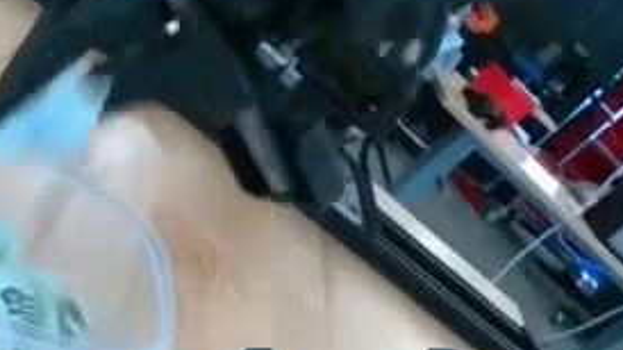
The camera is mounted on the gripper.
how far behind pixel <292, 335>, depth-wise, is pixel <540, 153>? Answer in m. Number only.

2.256

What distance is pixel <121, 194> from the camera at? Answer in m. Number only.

0.412

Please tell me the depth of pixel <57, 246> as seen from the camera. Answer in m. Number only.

0.337

